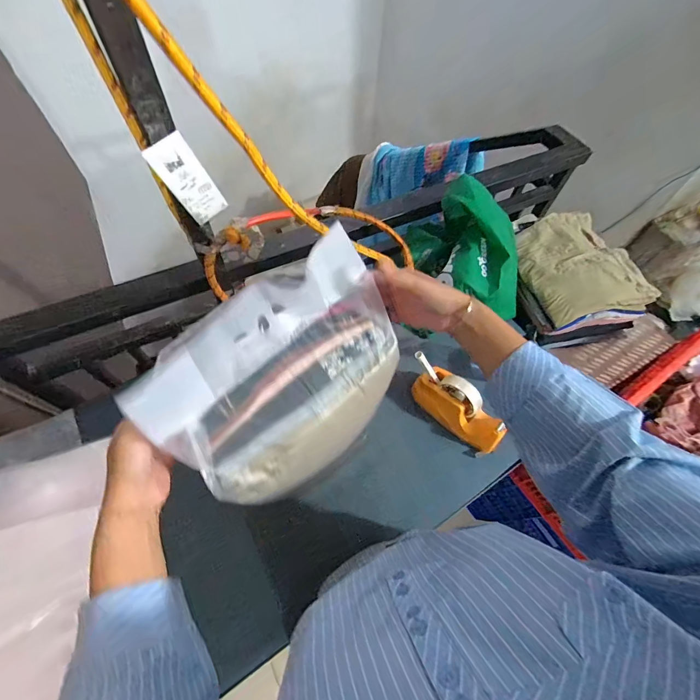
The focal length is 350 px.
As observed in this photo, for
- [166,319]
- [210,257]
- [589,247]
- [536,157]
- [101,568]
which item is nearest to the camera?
[101,568]

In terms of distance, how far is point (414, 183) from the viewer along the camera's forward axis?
5.791 ft

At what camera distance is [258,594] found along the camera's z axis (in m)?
0.568

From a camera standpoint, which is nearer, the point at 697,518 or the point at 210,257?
the point at 697,518

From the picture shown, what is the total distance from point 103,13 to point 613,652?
0.660m

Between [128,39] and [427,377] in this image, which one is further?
[427,377]

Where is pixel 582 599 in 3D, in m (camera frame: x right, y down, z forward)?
(0.142, 0.153, 0.212)

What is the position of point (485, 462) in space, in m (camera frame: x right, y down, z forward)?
(0.269, 0.225, 0.688)

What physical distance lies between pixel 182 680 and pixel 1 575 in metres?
0.428

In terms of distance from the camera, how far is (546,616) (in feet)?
0.707

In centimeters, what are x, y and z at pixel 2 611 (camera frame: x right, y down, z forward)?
(-48.9, 36.7, 48.6)

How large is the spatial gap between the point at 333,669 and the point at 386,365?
0.285 m

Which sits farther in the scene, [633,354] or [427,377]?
[633,354]

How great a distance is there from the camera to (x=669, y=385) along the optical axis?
81.8 centimetres

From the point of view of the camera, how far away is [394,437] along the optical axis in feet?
2.400

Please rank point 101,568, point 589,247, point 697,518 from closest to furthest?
point 697,518 < point 101,568 < point 589,247

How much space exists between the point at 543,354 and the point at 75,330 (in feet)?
2.875

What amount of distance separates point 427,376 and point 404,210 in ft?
1.508

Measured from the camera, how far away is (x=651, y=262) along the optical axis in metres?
1.746

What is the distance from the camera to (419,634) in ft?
0.780

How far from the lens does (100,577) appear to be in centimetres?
28.9

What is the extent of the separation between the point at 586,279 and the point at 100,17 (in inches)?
36.28

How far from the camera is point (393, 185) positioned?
187.2 cm
